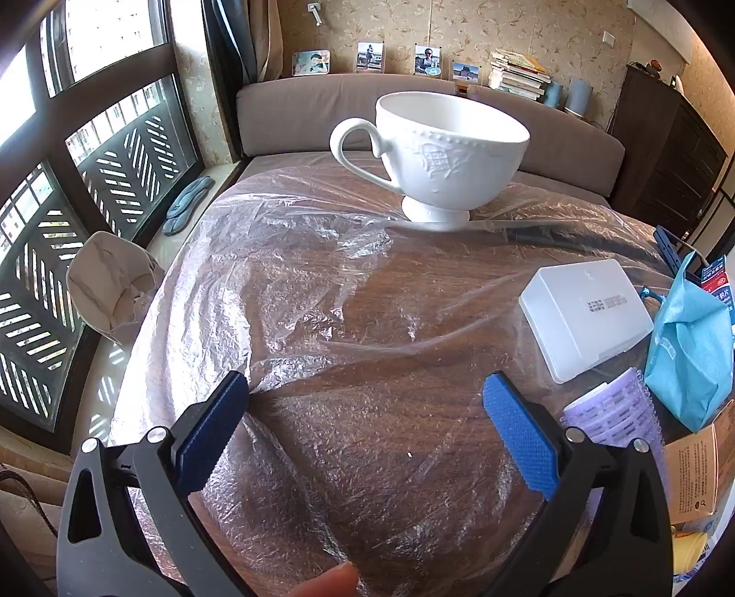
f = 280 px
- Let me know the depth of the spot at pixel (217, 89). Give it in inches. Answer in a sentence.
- The spot at pixel (217, 89) has a depth from the camera of 31.6 in.
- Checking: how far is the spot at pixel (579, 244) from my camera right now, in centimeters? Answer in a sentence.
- From the lens, the spot at pixel (579, 244) is about 16.1 cm away.
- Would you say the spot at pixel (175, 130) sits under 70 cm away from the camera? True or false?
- False.
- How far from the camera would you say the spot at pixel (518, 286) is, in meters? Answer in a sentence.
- The spot at pixel (518, 286) sits 0.140 m from the camera.
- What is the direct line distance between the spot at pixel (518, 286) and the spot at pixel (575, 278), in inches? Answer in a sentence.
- Going straight from the spot at pixel (518, 286) to the spot at pixel (575, 278) covers 1.3 in.
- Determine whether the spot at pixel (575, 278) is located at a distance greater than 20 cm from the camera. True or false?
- False.
